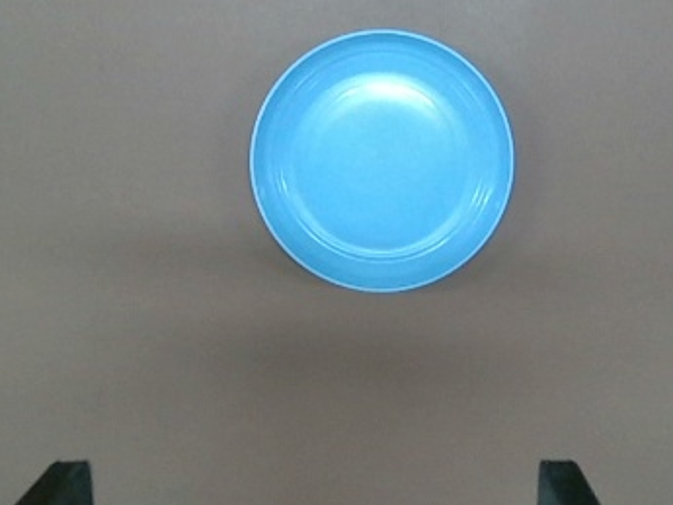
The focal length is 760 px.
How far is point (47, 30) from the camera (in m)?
0.574
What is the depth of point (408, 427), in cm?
61.8
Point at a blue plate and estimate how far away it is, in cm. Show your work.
Pixel: (383, 149)
Edge pixels: (289, 253), (474, 69)
Apparent span = √((474 − 289)² + (253 − 69)²) = 261 px
Real span ≈ 19.6 cm
Distance from the camera = focal length × real span ÷ apparent span = 760 × 19.6 ÷ 261 = 57.1 cm
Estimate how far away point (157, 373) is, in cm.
61.1
